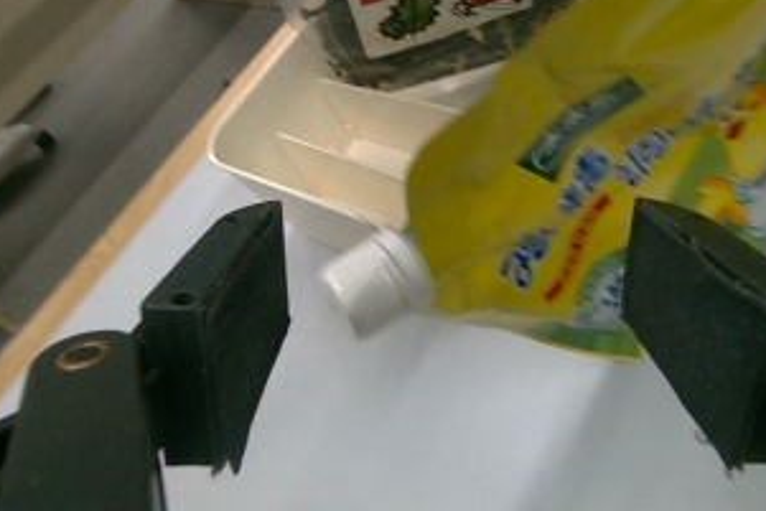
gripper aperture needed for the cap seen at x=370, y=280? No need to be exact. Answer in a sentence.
The physical width of the cap seen at x=370, y=280 comes out to 22 mm.
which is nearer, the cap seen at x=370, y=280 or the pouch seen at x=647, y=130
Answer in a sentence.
Between the cap seen at x=370, y=280 and the pouch seen at x=647, y=130, the one closer to the camera is the cap.
